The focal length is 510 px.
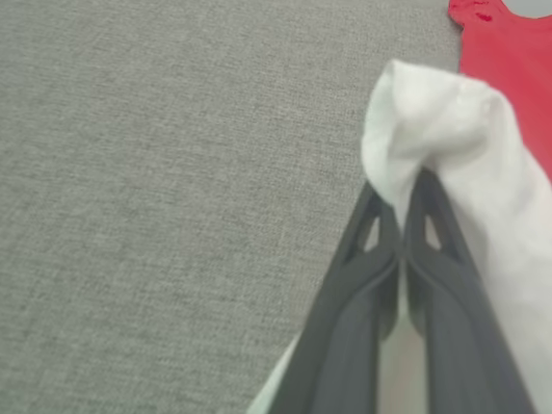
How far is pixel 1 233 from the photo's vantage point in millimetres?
183

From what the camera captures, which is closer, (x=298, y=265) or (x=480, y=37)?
(x=298, y=265)

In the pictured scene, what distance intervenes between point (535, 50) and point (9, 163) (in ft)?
0.936

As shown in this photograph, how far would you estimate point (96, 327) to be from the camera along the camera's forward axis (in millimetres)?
164

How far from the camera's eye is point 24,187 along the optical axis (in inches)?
7.66

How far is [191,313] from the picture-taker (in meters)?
0.166

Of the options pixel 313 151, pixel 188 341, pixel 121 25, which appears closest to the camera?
pixel 188 341

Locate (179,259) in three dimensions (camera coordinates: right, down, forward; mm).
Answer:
(-29, 16, 177)

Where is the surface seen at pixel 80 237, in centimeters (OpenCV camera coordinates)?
(-5.9, 0.9, 18.2)

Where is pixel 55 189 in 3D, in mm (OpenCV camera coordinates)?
(-72, -7, 194)

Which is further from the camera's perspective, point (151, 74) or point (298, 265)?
point (151, 74)

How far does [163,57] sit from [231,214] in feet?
0.324

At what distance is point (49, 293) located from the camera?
0.558ft

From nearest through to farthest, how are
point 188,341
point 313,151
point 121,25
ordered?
point 188,341 < point 313,151 < point 121,25

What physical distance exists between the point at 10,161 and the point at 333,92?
0.412ft

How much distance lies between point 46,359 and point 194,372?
0.039 meters

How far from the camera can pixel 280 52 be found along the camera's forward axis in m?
0.258

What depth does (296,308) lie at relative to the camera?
0.166 m

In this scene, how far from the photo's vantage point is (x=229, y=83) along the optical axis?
23.6 cm

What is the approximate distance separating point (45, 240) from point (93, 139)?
0.148 feet

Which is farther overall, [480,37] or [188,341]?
[480,37]

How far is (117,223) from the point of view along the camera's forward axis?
18.6 centimetres

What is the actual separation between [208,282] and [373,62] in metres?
0.148
